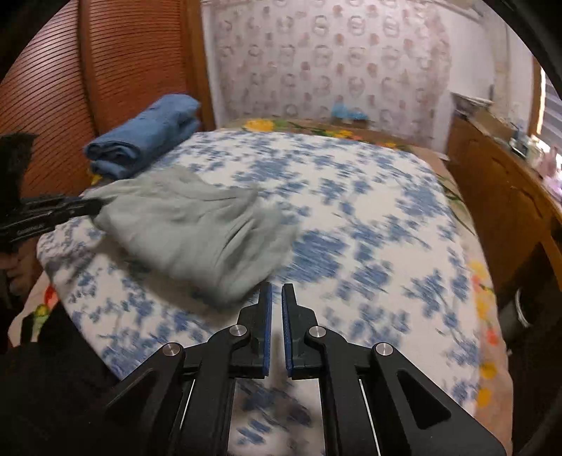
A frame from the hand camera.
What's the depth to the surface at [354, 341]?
13.1 cm
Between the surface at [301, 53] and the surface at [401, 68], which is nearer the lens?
the surface at [401, 68]
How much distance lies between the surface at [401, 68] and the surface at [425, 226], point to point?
198.2 cm
